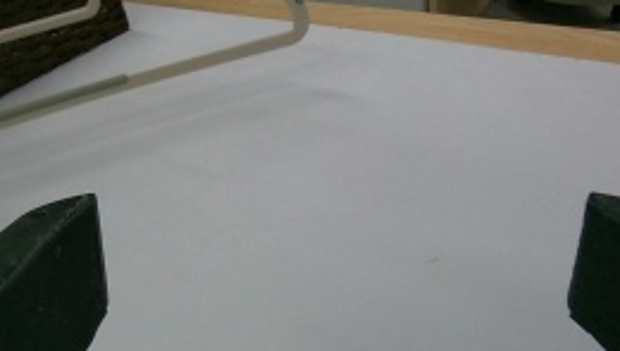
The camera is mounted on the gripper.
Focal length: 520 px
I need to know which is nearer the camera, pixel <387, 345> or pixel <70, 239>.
Pixel <70, 239>.
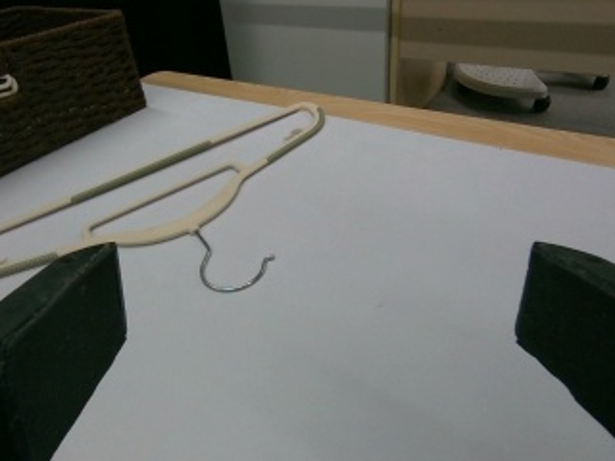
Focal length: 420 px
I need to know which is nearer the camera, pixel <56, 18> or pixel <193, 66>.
Pixel <56, 18>.
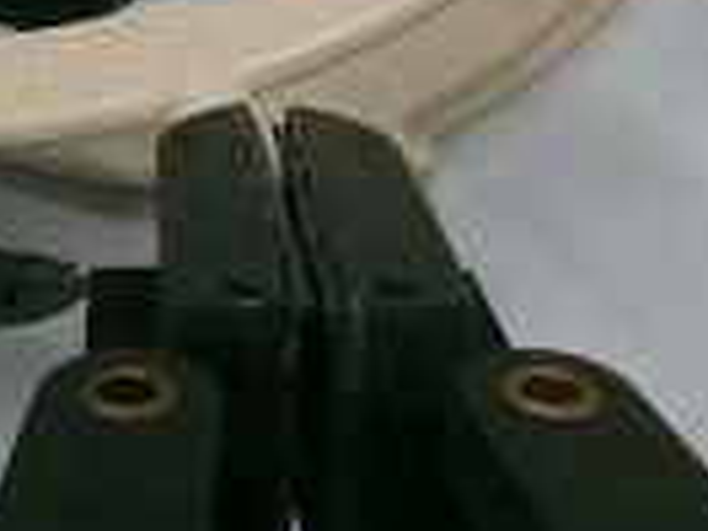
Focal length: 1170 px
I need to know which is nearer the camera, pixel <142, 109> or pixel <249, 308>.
Pixel <249, 308>.
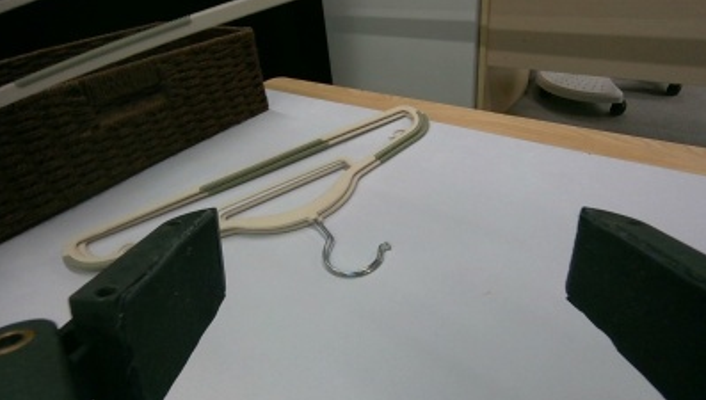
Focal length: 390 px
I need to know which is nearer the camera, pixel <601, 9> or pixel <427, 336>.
Pixel <427, 336>.
